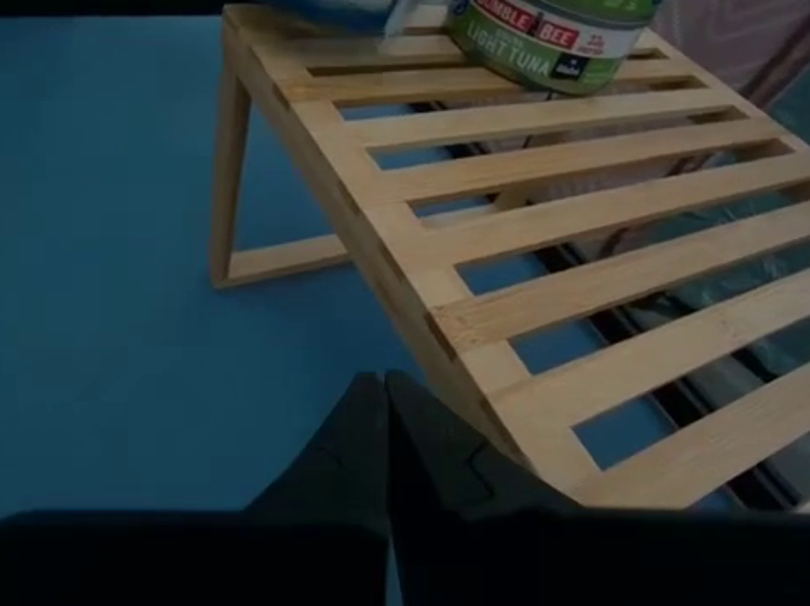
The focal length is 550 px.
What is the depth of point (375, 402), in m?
0.09
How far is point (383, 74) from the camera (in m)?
0.21
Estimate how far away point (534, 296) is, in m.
0.16
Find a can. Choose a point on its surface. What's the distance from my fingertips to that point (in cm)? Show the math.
Where the fingertips would meet: at (377, 397), depth ≈ 10.9 cm
Can: at (552, 40), depth ≈ 21.7 cm
Forward = object depth − fingertip depth = 21.7 − 10.9 = 10.8 cm
Right of the fingertips ≈ 8.0 cm
Down from the fingertips ≈ -12.3 cm
Distance = √(forward² + right² + down²) = √(10.8² + 8.0² + (-12.3)²) = 18.2 cm
